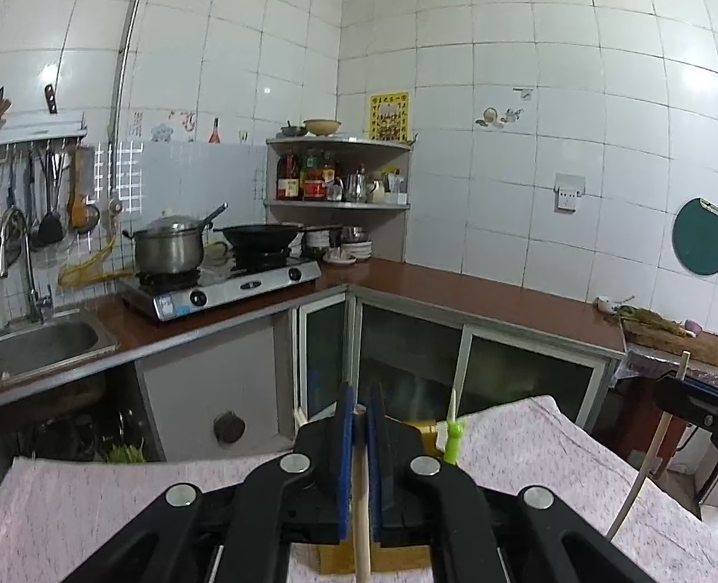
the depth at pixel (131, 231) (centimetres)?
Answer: 124.1 cm
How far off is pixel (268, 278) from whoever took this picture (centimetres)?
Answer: 125.9 cm
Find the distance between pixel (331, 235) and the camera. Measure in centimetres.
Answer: 202.8 cm
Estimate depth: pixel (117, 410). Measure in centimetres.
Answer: 105.9 cm
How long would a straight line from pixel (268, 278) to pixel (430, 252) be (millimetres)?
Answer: 969 mm
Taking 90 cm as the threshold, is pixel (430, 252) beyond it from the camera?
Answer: yes
